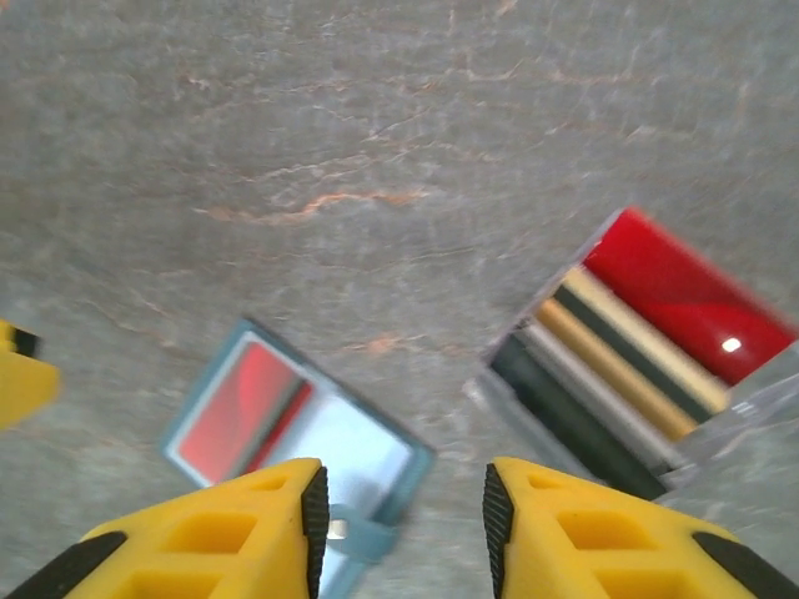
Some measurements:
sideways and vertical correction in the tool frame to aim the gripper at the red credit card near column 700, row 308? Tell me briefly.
It's 12.8 centimetres right and 2.5 centimetres down.
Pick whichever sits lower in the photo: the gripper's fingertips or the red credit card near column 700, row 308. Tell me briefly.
In the photo, the gripper's fingertips appear lower than the red credit card near column 700, row 308.
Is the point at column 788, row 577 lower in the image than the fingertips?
Yes.
